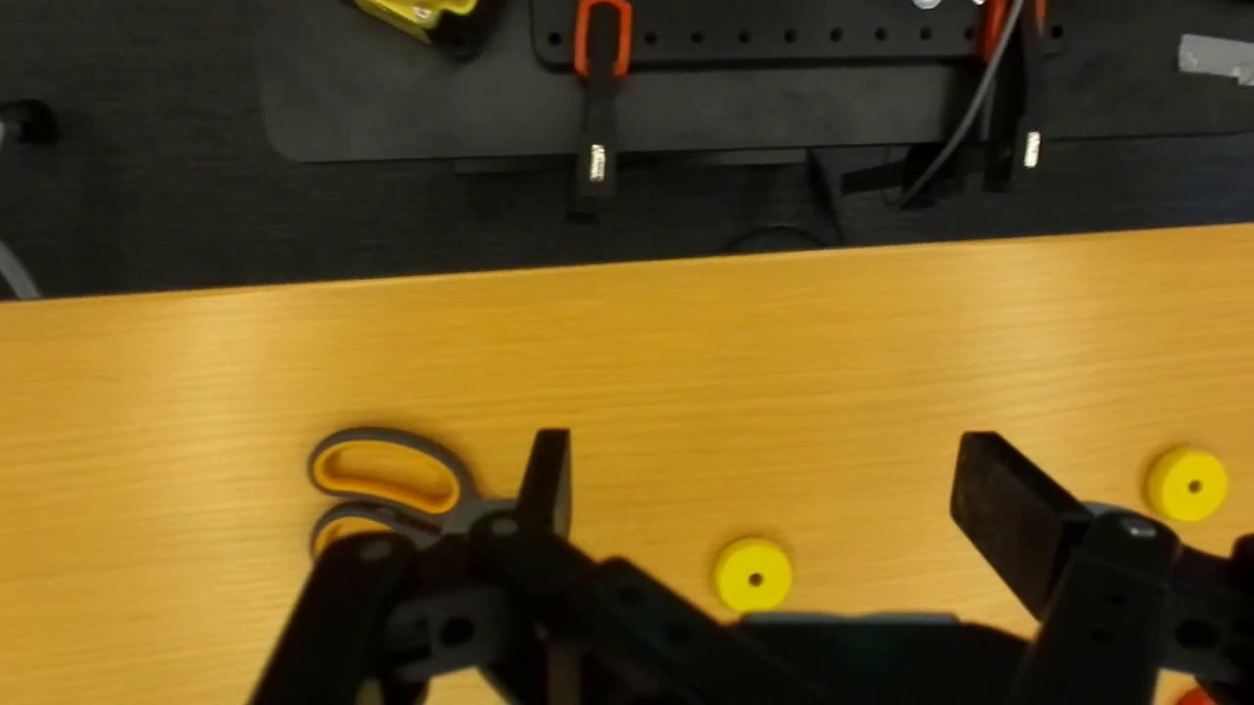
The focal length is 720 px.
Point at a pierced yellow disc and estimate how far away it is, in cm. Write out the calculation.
Pixel: (750, 566)
Edges: (713, 577), (791, 571)
Span in the image = sqrt((791 - 713)^2 + (577 - 571)^2) = 78 px
Actual span ≈ 3.9 cm
Distance from the camera = focal length * actual span / span in the image = 720 * 3.9 / 78 = 36.0 cm
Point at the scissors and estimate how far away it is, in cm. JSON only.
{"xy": [419, 502], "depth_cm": 33.0}
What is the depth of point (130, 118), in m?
1.257
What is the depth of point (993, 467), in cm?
14.3
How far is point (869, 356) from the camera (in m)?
0.342
